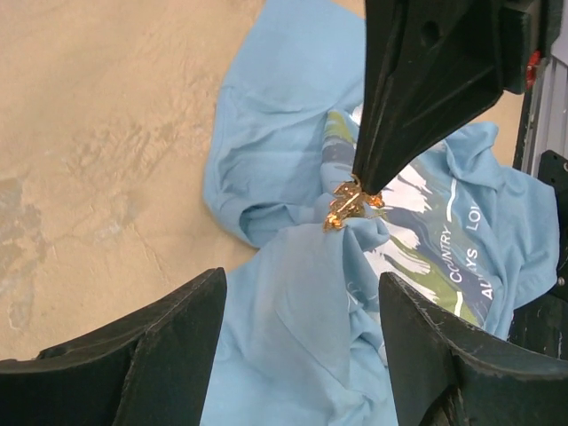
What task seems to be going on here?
A robot seems to be handling or folding a light blue cloth item on a table.
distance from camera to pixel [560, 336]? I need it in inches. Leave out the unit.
15.1
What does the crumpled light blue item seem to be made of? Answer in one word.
Fabric
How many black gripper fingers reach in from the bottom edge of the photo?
Two
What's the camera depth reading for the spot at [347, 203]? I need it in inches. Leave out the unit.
7.5
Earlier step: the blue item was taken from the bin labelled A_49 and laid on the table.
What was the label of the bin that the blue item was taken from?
A_49
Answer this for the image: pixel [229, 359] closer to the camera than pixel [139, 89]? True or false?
True
